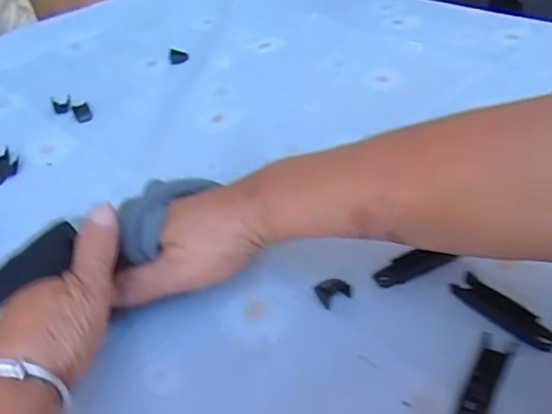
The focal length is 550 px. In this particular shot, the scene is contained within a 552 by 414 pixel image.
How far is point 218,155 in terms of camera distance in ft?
1.623

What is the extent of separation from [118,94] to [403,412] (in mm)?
451

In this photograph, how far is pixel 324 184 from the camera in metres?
0.310

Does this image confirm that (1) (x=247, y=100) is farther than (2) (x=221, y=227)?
Yes

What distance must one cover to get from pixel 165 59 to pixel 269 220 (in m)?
0.404

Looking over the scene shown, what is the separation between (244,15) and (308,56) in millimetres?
150

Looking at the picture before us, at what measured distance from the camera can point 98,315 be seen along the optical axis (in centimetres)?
27.7

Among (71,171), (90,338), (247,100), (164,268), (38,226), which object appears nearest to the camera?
(90,338)

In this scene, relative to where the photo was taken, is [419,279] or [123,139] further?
[123,139]

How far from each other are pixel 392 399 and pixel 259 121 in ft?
1.000

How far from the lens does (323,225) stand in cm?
31.7

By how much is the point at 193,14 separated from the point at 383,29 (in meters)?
0.264

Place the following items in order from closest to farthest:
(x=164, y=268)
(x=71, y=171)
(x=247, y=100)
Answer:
(x=164, y=268) < (x=71, y=171) < (x=247, y=100)

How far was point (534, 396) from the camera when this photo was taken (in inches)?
11.22

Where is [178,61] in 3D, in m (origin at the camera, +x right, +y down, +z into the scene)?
(-0.114, -0.169, 0.647)

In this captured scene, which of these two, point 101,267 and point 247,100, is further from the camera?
point 247,100

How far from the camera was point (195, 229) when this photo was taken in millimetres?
320

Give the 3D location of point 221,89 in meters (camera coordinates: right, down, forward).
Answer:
(-0.057, -0.122, 0.575)

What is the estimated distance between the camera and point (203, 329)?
13.31 inches

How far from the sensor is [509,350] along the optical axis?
12.04 inches

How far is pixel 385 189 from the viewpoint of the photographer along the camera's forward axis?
293mm

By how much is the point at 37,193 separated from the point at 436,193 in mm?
345

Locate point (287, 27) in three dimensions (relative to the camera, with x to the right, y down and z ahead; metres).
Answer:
(0.015, -0.227, 0.700)
